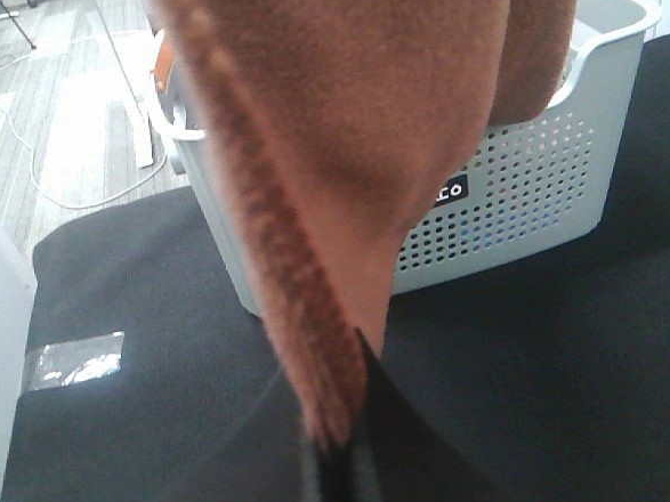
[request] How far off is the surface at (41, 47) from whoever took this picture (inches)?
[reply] 126.0 in
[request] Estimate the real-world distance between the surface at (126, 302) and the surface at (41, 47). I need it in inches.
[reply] 128.8 in
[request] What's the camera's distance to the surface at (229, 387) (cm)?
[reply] 45.0 cm
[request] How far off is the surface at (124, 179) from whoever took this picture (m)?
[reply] 2.024 m
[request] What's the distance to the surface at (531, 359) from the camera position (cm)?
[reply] 42.6 cm
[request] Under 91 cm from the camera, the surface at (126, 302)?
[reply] Yes
